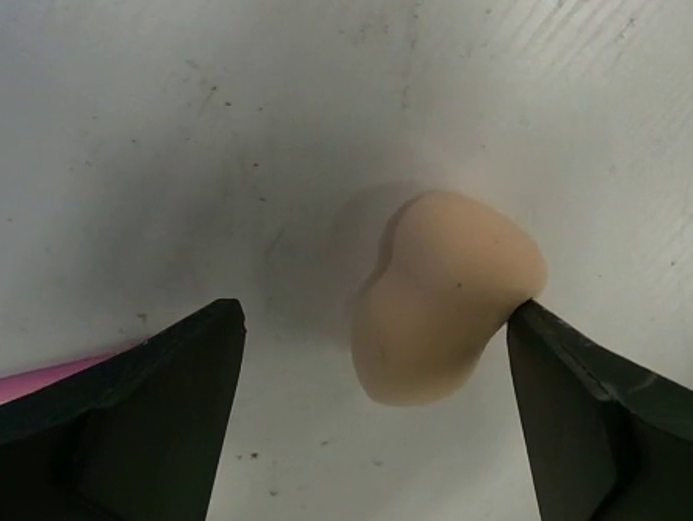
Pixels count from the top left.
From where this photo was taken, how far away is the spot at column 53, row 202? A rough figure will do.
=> 14 cm
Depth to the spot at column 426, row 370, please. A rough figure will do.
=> 13 cm
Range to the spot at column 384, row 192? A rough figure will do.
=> 15 cm
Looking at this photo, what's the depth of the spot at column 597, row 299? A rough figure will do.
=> 18 cm
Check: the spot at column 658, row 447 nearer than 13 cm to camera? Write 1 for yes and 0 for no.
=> 1
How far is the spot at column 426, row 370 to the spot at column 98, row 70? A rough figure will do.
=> 9 cm
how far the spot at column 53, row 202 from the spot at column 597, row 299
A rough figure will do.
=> 15 cm
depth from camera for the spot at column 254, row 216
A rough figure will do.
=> 15 cm
